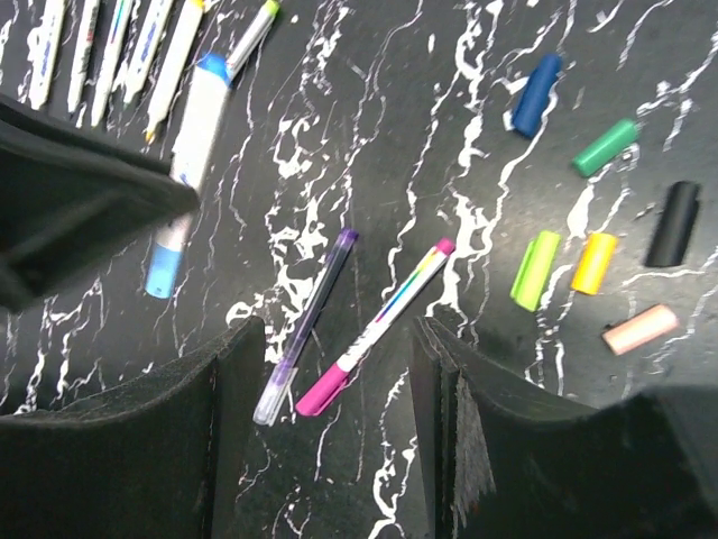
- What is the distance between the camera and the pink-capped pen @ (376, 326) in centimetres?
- 26.1 centimeters
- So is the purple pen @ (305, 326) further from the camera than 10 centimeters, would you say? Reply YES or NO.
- YES
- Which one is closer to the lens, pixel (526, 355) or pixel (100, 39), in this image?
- pixel (526, 355)
